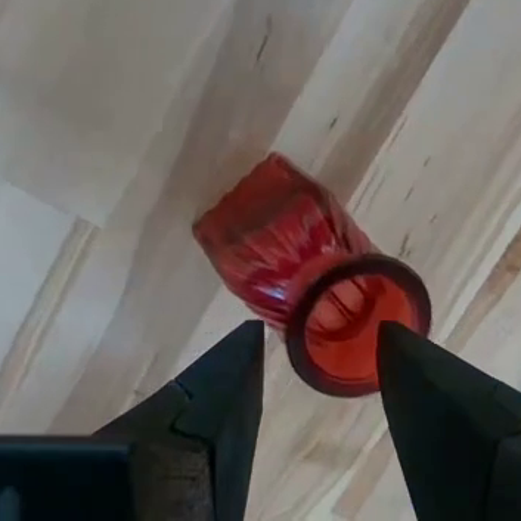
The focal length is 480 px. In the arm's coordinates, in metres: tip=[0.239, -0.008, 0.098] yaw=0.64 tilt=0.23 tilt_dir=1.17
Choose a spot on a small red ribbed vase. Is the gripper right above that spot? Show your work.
Small red ribbed vase: at (298, 261)
Going straight down, the gripper lands at: (314, 324)
Gap right in the picture ≈ 0.000 m
Gap up in the picture ≈ 0.012 m
Picture right, in the arm's axes = (cos(yaw), sin(yaw)) = (cos(0.64), sin(0.64)) = (0.802, 0.597)
Picture up, in the arm's axes = (-sin(yaw), cos(yaw)) = (-0.597, 0.802)
Move = gap right × picture right + gap up × picture up = 0.000 × (0.802, 0.597) + 0.012 × (-0.597, 0.802) = (-0.007, 0.010) m
New position = tip + move = (0.239, -0.008) + (-0.007, 0.010) = (0.232, 0.002) m
Length of the move = √((-0.007)² + 0.010²) = 0.012 m
Lined up (within 0.02 m)? 0.012 < 0.02, so yes
